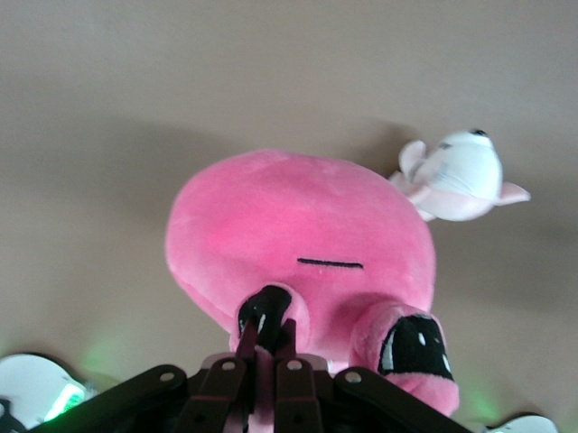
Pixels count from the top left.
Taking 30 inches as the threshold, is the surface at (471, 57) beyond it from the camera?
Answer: no
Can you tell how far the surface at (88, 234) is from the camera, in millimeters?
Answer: It's about 562 millimeters away.
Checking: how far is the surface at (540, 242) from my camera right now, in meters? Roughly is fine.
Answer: About 0.62 meters from the camera.
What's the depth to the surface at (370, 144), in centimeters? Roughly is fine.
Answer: I'd say 54 centimeters.
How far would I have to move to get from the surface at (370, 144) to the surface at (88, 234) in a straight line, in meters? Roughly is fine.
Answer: Straight line: 0.47 meters.
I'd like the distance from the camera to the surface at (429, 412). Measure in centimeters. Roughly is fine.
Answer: I'd estimate 9 centimeters.
